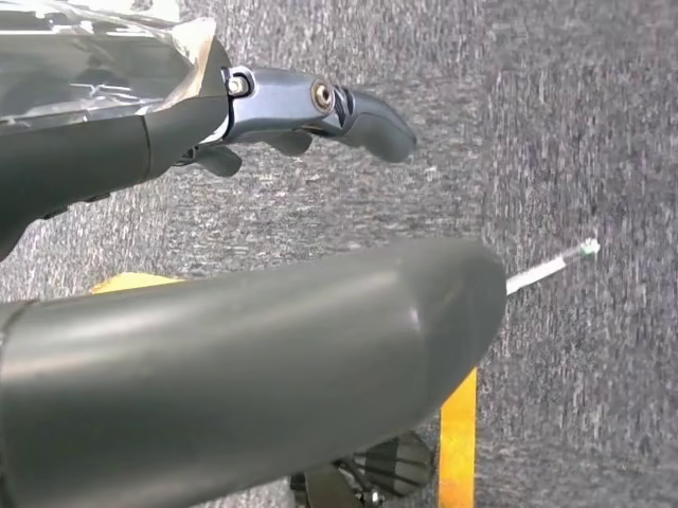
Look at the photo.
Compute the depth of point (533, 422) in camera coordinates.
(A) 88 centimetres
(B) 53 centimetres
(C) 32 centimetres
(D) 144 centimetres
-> B
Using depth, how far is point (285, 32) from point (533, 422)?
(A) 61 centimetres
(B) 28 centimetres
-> A
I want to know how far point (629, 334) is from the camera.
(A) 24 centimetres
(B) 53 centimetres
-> B
